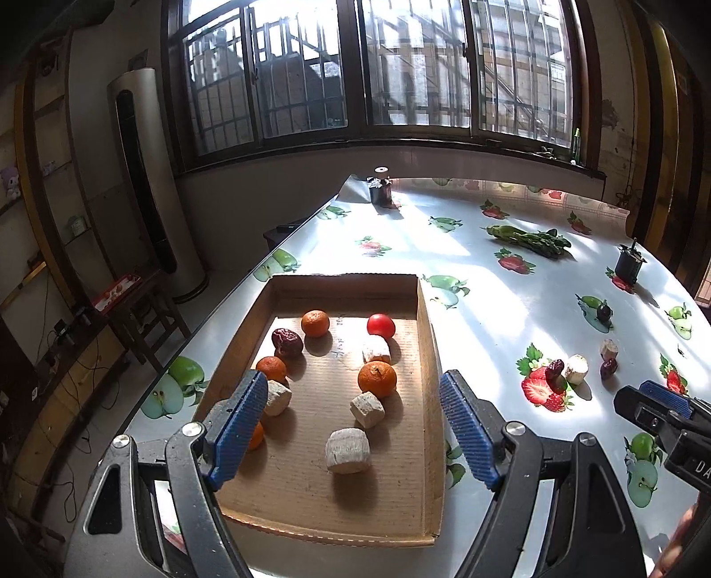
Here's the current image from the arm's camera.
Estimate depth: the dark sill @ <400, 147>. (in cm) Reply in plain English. That's 117.9 cm.
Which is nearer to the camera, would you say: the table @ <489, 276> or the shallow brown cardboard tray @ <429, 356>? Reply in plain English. Closer: the shallow brown cardboard tray
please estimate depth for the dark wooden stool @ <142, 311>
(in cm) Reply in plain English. About 150.3 cm.
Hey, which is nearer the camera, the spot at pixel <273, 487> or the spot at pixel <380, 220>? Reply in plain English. The nearer one is the spot at pixel <273, 487>.
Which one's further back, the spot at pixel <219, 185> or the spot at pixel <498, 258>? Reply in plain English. It would be the spot at pixel <219, 185>.
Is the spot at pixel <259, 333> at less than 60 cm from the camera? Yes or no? yes
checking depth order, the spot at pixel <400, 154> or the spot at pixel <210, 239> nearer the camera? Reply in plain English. That would be the spot at pixel <400, 154>.
